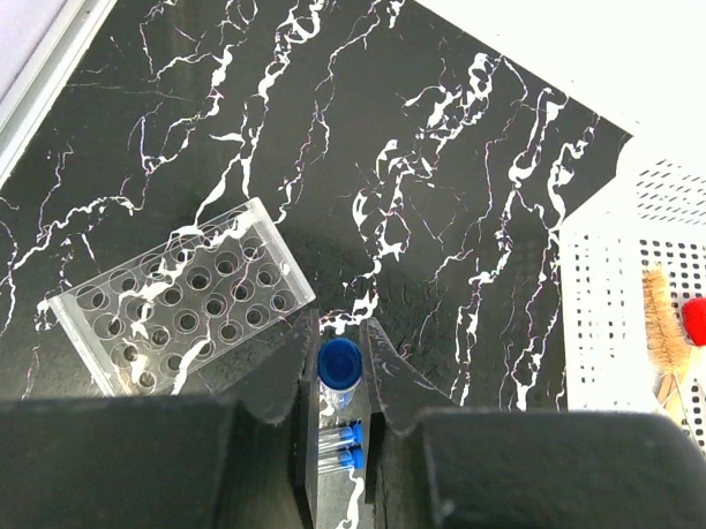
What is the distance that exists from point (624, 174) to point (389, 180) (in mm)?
162

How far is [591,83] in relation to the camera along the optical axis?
0.424 metres

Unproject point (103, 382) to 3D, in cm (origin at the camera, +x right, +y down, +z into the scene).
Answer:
(-14.2, 6.7, 25.2)

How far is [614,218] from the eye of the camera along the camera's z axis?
0.296m

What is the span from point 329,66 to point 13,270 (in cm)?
26.0

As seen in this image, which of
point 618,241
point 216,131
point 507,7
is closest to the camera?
point 618,241

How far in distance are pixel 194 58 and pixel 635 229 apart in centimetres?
32.4

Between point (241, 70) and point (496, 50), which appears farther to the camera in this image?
point (496, 50)

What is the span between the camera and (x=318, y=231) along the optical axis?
0.331 metres

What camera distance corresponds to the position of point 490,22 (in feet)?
1.312

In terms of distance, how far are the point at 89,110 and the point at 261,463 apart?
0.323m

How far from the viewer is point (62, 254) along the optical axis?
11.00 inches

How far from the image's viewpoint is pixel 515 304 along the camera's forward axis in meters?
0.370

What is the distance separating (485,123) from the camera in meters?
0.388

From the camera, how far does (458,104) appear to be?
383mm

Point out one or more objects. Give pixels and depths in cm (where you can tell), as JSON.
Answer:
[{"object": "clear tube rack", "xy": [182, 307]}, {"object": "blue-capped tube", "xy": [339, 364], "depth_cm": 12.5}]

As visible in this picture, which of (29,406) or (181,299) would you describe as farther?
(181,299)

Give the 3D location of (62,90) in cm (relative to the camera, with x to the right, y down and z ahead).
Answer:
(-19.1, -11.5, 29.3)
